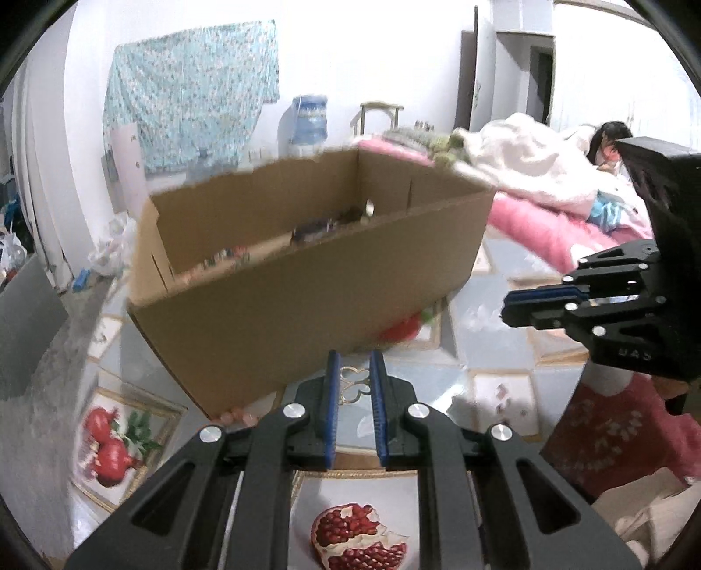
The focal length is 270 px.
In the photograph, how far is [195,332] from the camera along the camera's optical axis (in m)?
0.114

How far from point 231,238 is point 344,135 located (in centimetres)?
199.3

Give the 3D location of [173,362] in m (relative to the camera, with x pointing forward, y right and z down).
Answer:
(0.115, -0.092, 0.034)

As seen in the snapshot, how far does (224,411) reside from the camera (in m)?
0.161

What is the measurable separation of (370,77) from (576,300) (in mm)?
2295

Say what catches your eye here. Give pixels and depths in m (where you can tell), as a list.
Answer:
- open cardboard box (306,298): 0.147 m
- pink bead bracelet (236,416)

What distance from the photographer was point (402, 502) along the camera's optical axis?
125mm

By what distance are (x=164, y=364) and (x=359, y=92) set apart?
7.483 feet

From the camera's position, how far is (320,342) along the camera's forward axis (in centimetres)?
18.1

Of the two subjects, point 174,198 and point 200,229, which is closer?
point 174,198

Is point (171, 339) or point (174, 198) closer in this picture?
point (171, 339)

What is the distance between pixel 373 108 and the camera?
1800 mm

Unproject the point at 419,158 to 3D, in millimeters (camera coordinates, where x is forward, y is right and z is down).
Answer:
(635, 180, -363)

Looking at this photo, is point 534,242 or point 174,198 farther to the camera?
point 534,242

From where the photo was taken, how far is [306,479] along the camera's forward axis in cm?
13.7

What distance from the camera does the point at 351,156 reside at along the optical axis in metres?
0.351

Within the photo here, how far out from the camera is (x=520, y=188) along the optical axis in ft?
1.517

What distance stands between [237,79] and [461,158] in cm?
173.0
